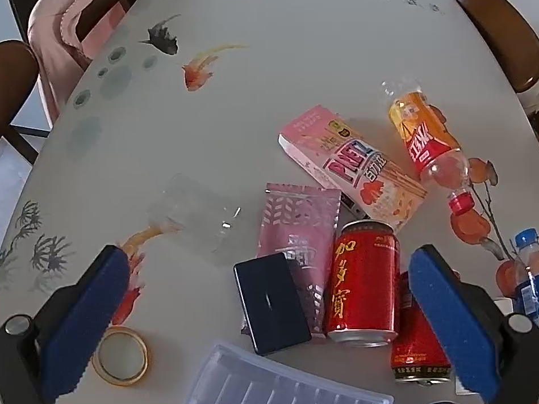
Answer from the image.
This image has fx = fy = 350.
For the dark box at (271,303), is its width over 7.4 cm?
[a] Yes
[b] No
b
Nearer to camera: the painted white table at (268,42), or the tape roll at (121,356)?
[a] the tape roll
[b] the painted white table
a
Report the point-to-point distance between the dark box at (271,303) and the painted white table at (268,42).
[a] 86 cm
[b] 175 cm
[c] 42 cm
c
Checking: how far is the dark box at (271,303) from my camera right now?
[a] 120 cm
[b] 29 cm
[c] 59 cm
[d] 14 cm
b
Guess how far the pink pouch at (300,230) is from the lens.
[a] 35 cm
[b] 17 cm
a
